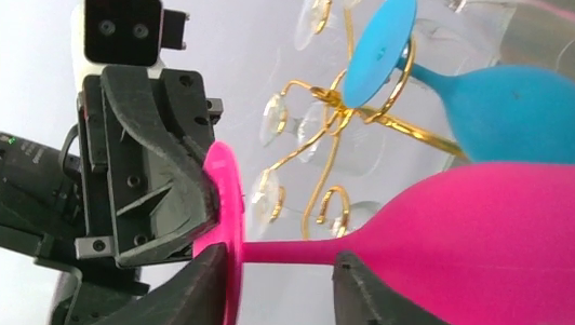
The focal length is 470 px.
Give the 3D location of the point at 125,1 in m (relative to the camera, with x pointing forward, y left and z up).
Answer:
(0.265, 0.089, 0.088)

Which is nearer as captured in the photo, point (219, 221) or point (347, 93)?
point (219, 221)

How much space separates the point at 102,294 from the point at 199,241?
15.5 cm

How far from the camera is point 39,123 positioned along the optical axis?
64.2cm

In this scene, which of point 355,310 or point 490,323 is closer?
point 355,310

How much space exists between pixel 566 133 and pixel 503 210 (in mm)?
153

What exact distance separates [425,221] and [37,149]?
9.72 inches

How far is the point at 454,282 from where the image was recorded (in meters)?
0.158

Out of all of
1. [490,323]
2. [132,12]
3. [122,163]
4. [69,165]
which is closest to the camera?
[490,323]

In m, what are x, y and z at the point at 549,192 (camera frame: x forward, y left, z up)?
(0.172, -0.097, -0.011)

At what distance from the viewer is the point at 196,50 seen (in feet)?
2.219

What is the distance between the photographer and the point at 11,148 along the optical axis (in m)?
0.288

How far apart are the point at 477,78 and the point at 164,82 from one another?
0.190m

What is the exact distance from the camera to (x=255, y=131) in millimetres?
724

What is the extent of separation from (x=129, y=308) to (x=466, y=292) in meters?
0.115

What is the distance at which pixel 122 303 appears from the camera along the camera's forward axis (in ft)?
1.000

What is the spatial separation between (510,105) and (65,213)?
285mm

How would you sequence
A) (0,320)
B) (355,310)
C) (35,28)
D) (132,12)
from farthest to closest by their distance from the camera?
(0,320) > (35,28) > (132,12) > (355,310)

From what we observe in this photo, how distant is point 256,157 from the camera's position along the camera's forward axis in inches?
28.80

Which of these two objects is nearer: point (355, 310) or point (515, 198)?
point (355, 310)

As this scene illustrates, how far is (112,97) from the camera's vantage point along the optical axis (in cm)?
22.9

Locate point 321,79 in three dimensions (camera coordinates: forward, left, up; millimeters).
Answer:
(734, -52, 127)

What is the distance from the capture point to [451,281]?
0.517 ft
